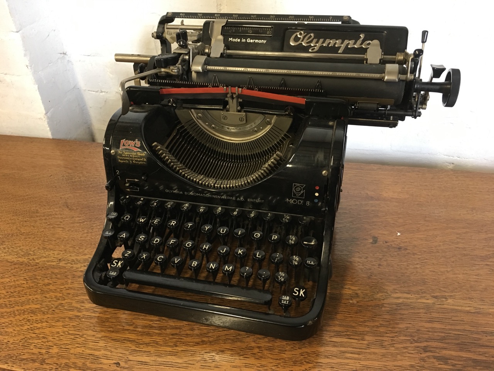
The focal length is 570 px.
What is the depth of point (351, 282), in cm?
70.0
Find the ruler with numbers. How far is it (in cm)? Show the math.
Pixel: (259, 16)
Edges: (166, 15), (351, 19)
Size in the image = √((351 − 166)² + (19 − 15)²) = 185 px
Physical size ≈ 24.7 cm
Distance = focal length × physical size / size in the image = 570 × 24.7 / 185 = 76.1 cm
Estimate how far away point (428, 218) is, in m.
0.801
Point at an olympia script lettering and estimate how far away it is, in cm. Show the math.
Pixel: (326, 42)
Edges: (290, 39), (370, 44)
Size in the image = √((370 − 290)² + (44 − 39)²) = 80 px
Physical size ≈ 10.1 cm
Distance = focal length × physical size / size in the image = 570 × 10.1 / 80 = 72.0 cm
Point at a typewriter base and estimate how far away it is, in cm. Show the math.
Pixel: (222, 310)
Edges: (98, 305), (331, 243)
Size in the image = √((331 − 98)² + (305 − 243)²) = 241 px
Physical size ≈ 27.0 cm
Distance = focal length × physical size / size in the image = 570 × 27.0 / 241 = 63.9 cm
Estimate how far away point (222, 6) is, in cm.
89.9
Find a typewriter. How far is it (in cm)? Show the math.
Pixel: (244, 164)
Edges: (134, 309), (351, 18)
Size in the image = √((351 − 134)² + (309 − 18)²) = 363 px
Physical size ≈ 43.5 cm
Distance = focal length × physical size / size in the image = 570 × 43.5 / 363 = 68.3 cm
